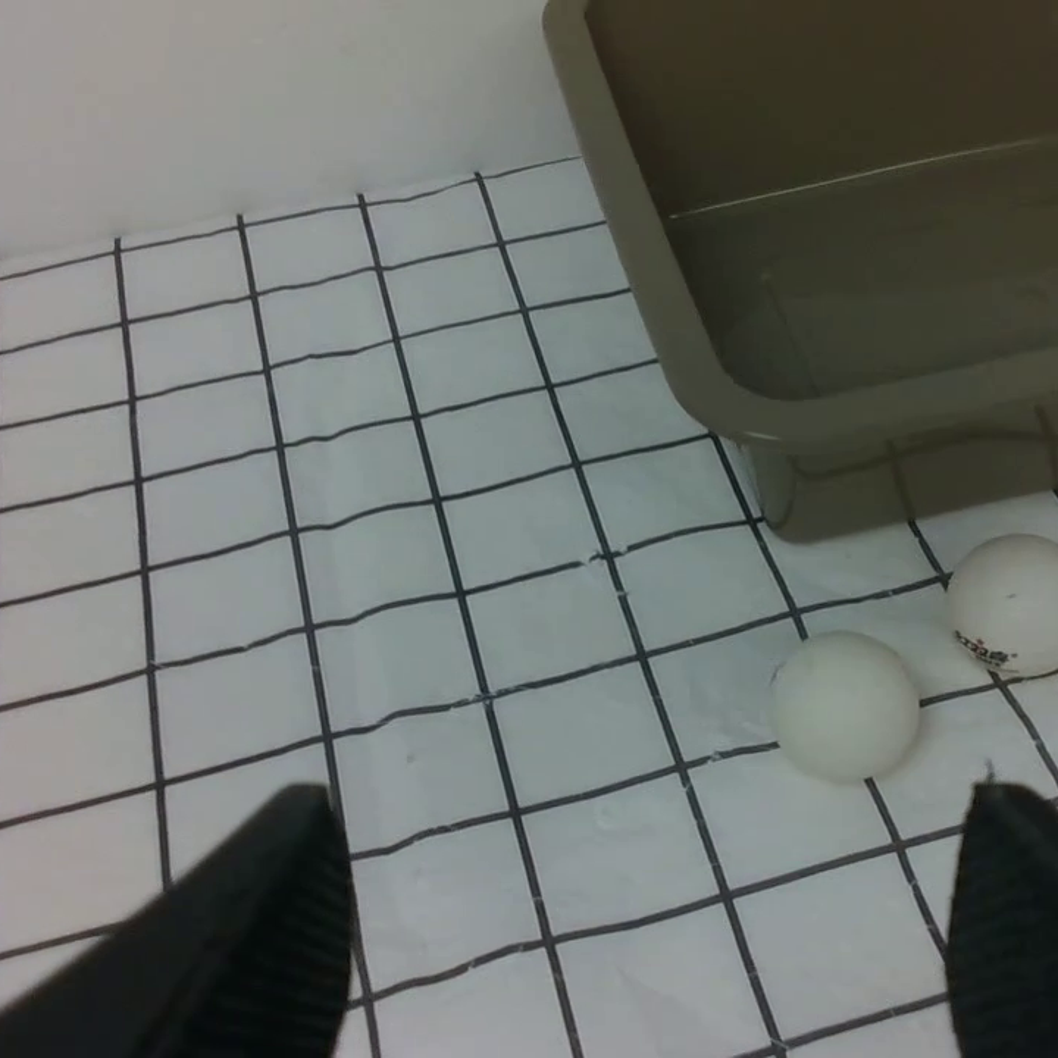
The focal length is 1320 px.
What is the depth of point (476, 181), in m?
0.55
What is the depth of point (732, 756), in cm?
37.6
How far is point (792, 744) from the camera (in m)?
0.36
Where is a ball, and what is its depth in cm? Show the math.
Location: (1023, 604)
Endpoints: (1022, 535), (1022, 676)
Apparent size = 676 − 535 = 141 px
Physical size ≈ 3.9 cm
Distance from the camera = focal length × physical size ÷ apparent size = 1320 × 3.9 ÷ 141 = 36.5 cm
